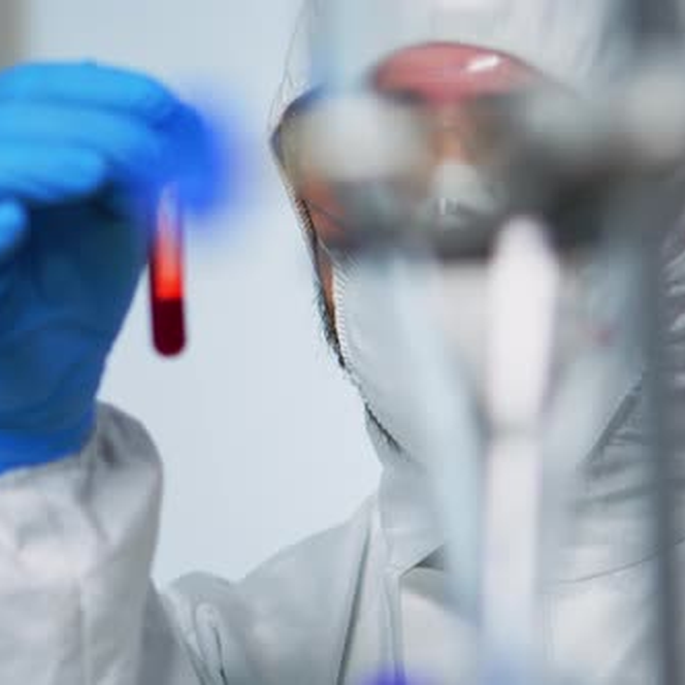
(1) Which is farther away in this picture, the surface at (339, 584) or the test tube at (168, 277)?
Solution: I'd go with the surface at (339, 584).
(2) Of the two, the surface at (409, 506) and the blue nitrile glove, which one is farther back?
Solution: The surface at (409, 506) is further.
(3) The surface at (145, 500) is less than 100 cm from camera, true? Write 1 for yes and 0 for no.
Solution: 1
(4) Find out if the surface at (192, 209) is farther than 140 cm from the camera
Write 1 for yes and 0 for no.
Solution: 0
